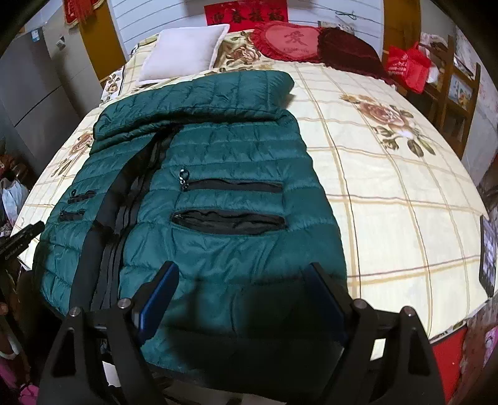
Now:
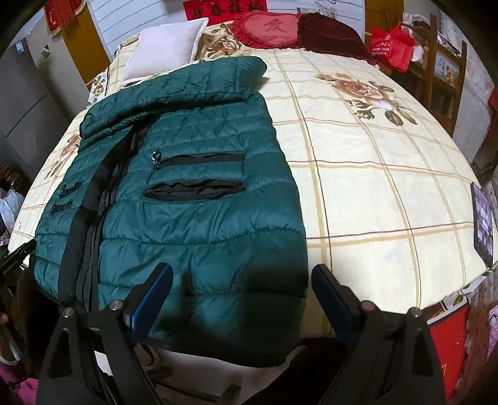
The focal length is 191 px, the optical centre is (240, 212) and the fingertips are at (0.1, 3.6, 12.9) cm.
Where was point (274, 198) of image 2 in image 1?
[322, 242]
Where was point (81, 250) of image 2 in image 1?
[95, 272]
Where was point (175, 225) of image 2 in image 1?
[213, 261]
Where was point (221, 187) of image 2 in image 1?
[262, 222]
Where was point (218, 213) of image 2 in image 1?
[262, 253]
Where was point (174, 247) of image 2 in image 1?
[212, 285]
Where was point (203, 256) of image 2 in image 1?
[246, 298]
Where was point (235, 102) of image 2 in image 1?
[265, 122]
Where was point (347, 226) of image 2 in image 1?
[375, 264]
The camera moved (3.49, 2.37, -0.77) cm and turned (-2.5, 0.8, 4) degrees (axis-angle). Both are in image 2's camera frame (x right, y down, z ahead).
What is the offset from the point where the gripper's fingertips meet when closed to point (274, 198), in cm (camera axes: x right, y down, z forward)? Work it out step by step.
Match in image 1: (322, 242)
Lens distortion: too large to triangulate
Estimated depth ≈ 14.6 cm
Right of the camera = (x − centre x) × depth ÷ focal length = (274 − 240) × 14.6 ÷ 191 = 2.6 cm
Down from the camera = (y − centre y) × depth ÷ focal length = (198 − 212) × 14.6 ÷ 191 = -1.1 cm
From the fingertips = (right, down, depth) − fingertips = (2.6, -1.1, 14.6) − (0.1, 3.6, 12.9) = (2.5, -4.7, 1.7) cm
Would closing now pinch that exact spot? no
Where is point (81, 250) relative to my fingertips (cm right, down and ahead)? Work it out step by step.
Match in image 1: (95, 272)
Lens distortion: too large to triangulate
Estimated depth ≈ 16.6 cm
Right of the camera ≈ -19.1 cm
Down from the camera ≈ 4.6 cm
From the fingertips = (right, down, depth) − fingertips = (-19.1, 4.6, 16.6) − (0.1, 3.6, 12.9) = (-19.2, 1.0, 3.7) cm
Would closing now pinch that exact spot? no
